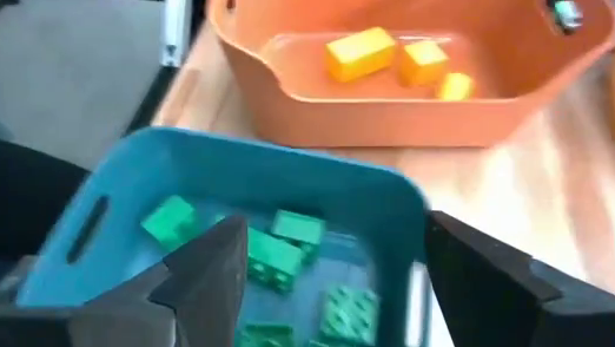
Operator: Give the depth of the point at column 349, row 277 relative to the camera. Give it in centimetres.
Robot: 27.1
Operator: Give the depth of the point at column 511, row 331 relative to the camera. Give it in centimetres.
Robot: 7.0
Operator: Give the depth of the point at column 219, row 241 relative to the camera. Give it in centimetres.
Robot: 8.5
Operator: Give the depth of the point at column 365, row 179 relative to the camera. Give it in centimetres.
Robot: 24.0
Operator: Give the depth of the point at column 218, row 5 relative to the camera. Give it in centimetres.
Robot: 27.8
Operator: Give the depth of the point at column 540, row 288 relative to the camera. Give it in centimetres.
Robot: 6.6
